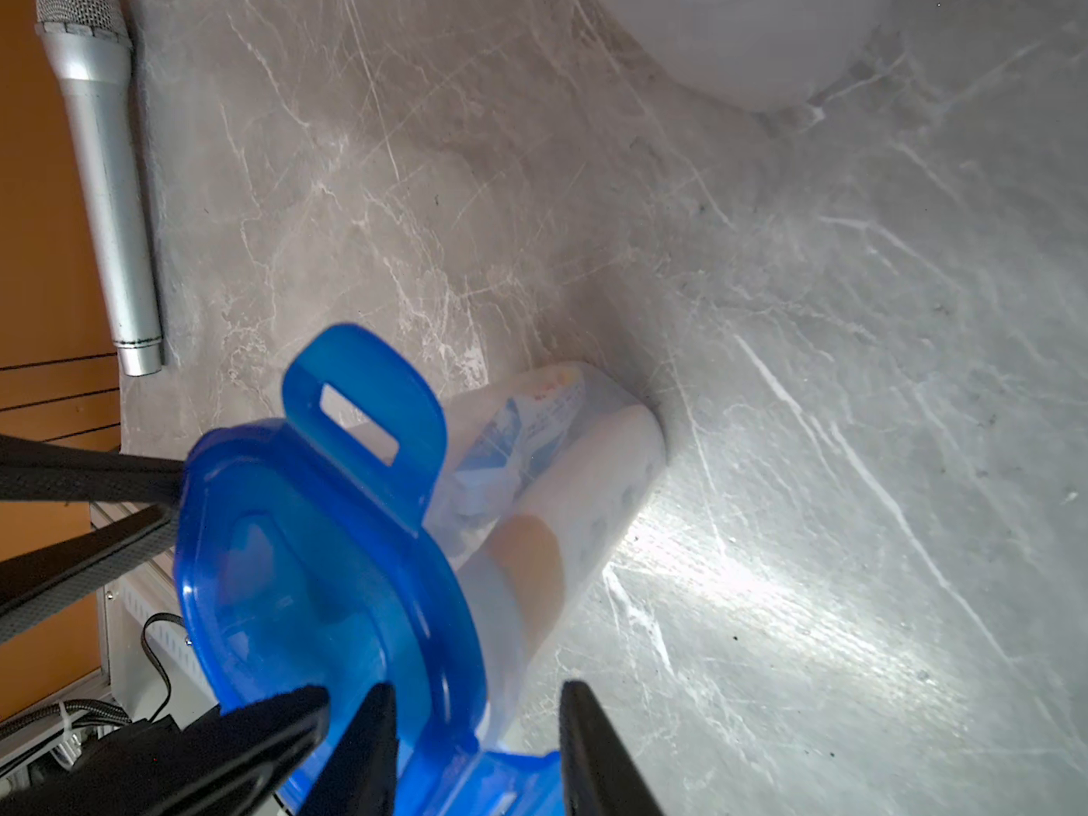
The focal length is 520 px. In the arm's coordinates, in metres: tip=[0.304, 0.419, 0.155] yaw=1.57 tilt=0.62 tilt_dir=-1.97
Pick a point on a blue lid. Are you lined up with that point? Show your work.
Blue lid: at (335, 626)
Where the gripper would land if lowered vertically: (481, 709)
Offset right in the image ≈ -0.029 m
Offset up in the image ≈ 0.009 m
Image right, in the arm's axes = (cos(yaw), sin(yaw)) = (cos(1.57), sin(1.57)) = (0.001, 1.000)
Image up, in the arm's axes = (-sin(yaw), cos(yaw)) = (-1.000, 0.001)
Move = offset right × image right + offset up × image up = -0.029 × (0.001, 1.000) + 0.009 × (-1.000, 0.001) = (-0.009, -0.029) m
New position = tip + move = (0.304, 0.419) + (-0.009, -0.029) = (0.295, 0.390) m
Length of the move = √((-0.009)² + (-0.029)²) = 0.030 m
Lined up (within 0.02 m)? 0.030 ≥ 0.02, so no
